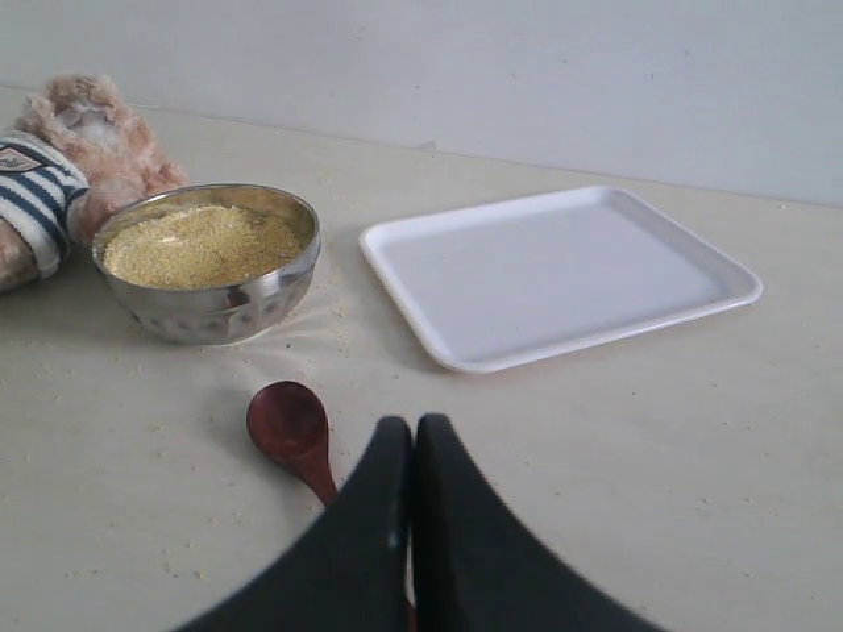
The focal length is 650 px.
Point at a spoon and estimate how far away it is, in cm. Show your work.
Pixel: (285, 415)
Opposite edges: (280, 463), (325, 410)
Size in the image = √((325 - 280)² + (463 - 410)²) = 70 px
Physical size ≈ 4.0 cm
Depth = focal length × physical size / size in the image = 650 × 4.0 / 70 = 37.1 cm
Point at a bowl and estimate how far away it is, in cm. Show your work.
Pixel: (227, 315)
Opposite edges: (95, 264), (314, 264)
Size in the image = 314 - 95 = 219 px
Physical size ≈ 12.6 cm
Depth = focal length × physical size / size in the image = 650 × 12.6 / 219 = 37.4 cm
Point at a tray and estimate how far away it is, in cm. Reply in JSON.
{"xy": [507, 283], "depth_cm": 48.5}
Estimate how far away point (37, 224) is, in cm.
44.0
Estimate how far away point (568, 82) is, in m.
0.619
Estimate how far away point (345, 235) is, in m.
0.547
